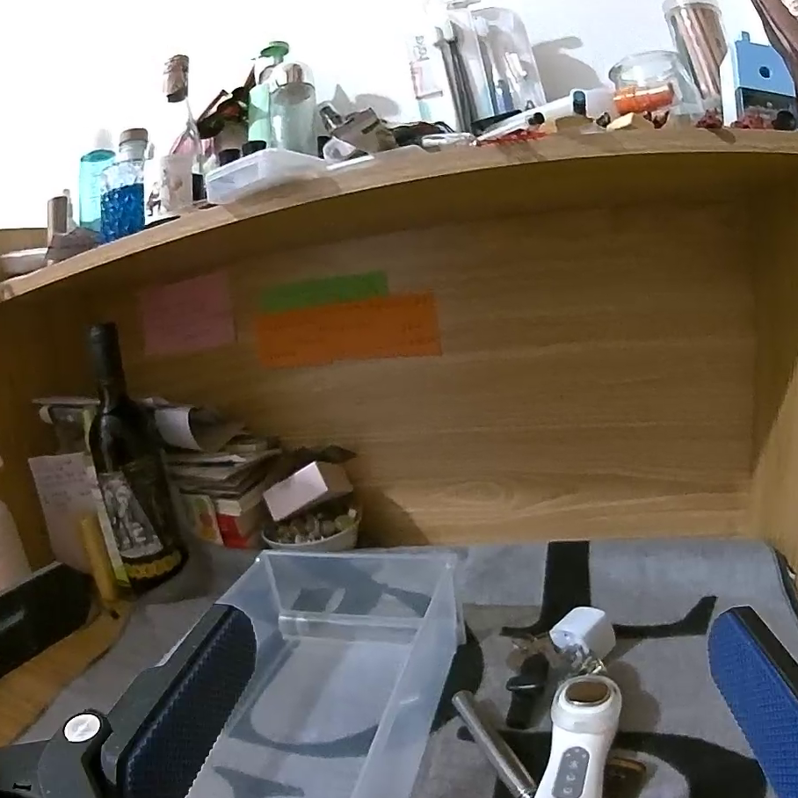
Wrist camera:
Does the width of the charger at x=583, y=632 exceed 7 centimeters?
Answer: Nope.
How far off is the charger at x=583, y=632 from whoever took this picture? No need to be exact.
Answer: 36 centimeters.
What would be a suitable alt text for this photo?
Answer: A gripper reaches over a cloth-covered desk with a clear bin and small items, below a cluttered wooden shelf.
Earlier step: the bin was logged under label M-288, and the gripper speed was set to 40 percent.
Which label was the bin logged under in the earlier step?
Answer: The bin was logged under label M-288.
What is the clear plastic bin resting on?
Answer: A grey and black cloth.
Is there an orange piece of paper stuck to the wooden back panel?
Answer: Yes, there is.
